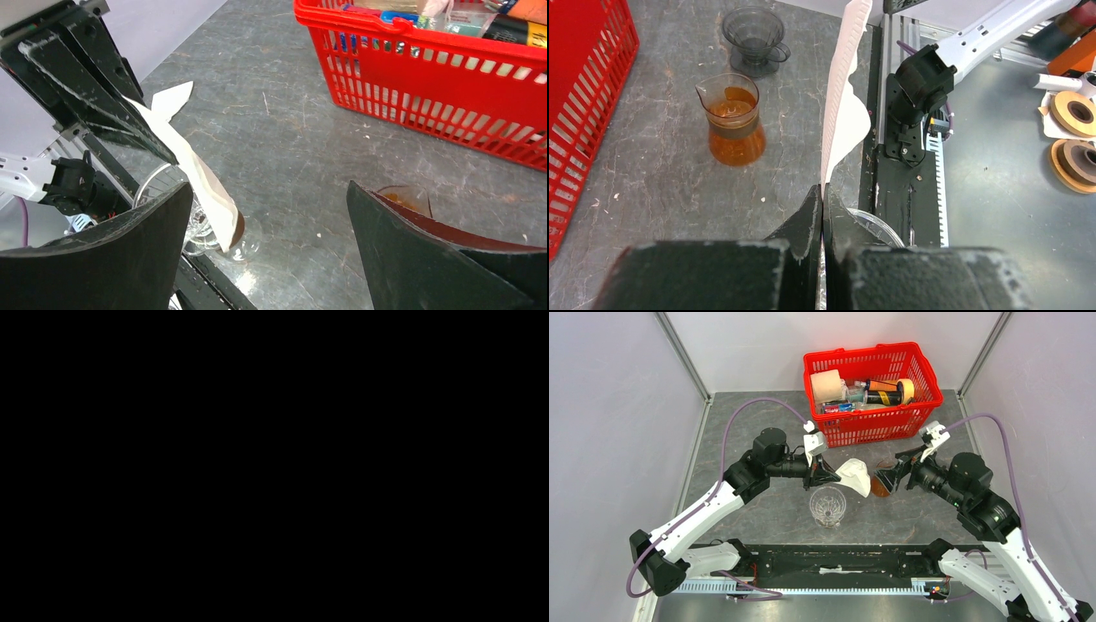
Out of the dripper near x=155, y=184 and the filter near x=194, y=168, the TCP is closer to the filter.
